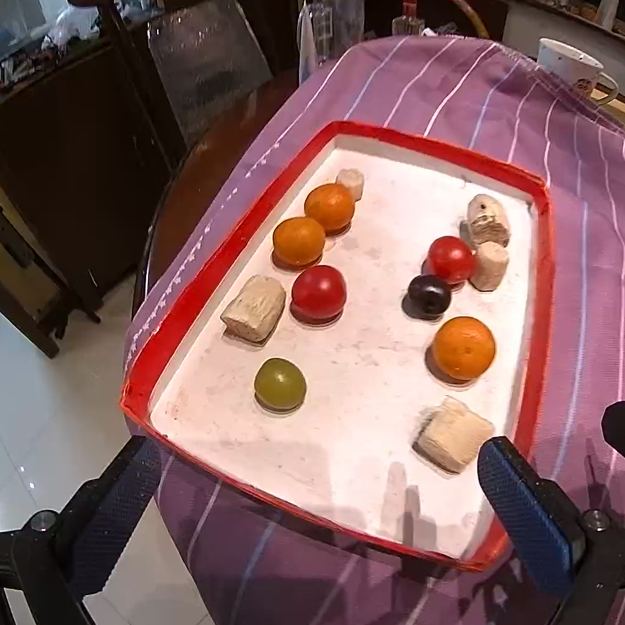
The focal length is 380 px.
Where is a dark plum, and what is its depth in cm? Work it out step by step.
Position in the image: (427, 297)
Opposite edges: (407, 290), (448, 308)
Apparent span = sqrt((448 - 407)^2 + (308 - 290)^2) = 45 px
True span ≈ 2.7 cm
Depth = focal length * true span / apparent span = 380 * 2.7 / 45 = 22.8 cm
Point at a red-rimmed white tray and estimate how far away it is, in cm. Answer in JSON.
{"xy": [438, 147], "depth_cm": 29.1}
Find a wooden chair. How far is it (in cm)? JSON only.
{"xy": [200, 40], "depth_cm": 48.6}
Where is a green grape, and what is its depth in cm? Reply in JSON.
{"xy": [281, 384], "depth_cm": 18.8}
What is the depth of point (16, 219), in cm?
79.6
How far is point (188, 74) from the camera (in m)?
0.522
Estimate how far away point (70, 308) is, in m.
1.168
